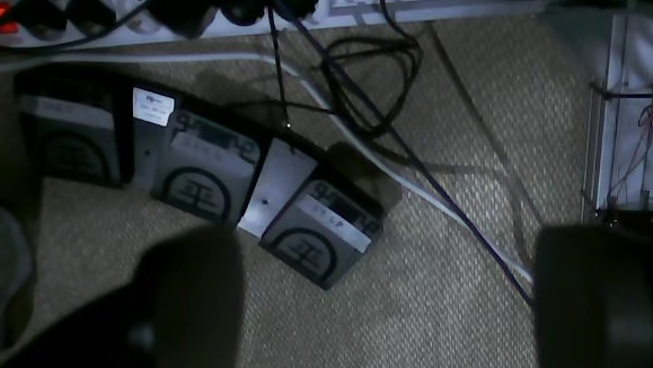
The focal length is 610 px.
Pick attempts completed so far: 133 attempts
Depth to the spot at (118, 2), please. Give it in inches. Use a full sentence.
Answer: In this image, the depth of the spot at (118, 2) is roughly 20.1in.
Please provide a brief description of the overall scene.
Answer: The photo shows a dimly lit, carpeted floor with a row of dark pedal-like panels joined by lighter pieces. Several cables run across the floor, including a pale one and a dark one, and plugs are visible along the top edge. Two blurred dark shapes appear in the lower part of the view.
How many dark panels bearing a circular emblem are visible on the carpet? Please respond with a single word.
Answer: Three
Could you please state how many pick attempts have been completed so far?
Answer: 133 attempts
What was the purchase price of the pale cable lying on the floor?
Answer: The price of the cable cannot be determined from the photo.
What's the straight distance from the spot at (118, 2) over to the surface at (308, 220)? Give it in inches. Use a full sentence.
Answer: The estimated distance from the surface at (308, 220) to the spot at (118, 2) is 9.6in.
